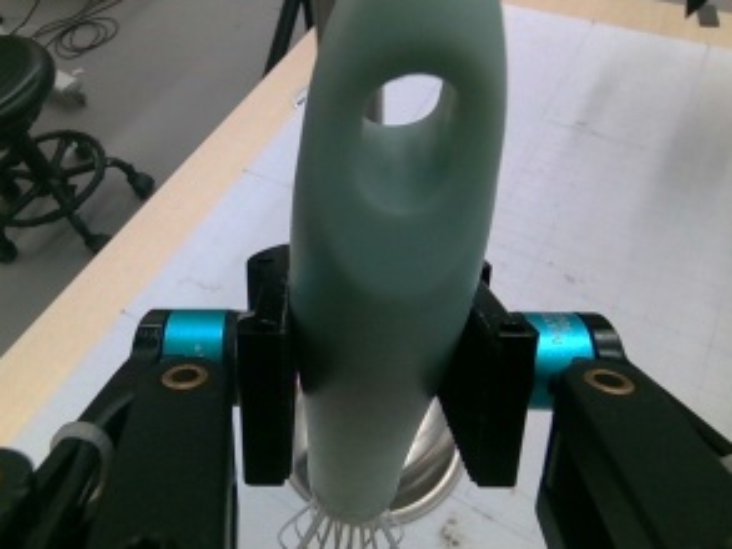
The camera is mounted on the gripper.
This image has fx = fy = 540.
closer to viewer the spot at (288, 58) vs the spot at (78, 360) - The spot at (78, 360)
the spot at (573, 432) vs the spot at (211, 293) farther - The spot at (211, 293)
3D dist the spot at (573, 432) to the spot at (580, 148) - 557 mm
the spot at (128, 48) depth (from camera) - 1761 mm
more distant: the spot at (343, 243) or the spot at (580, 148) - The spot at (580, 148)
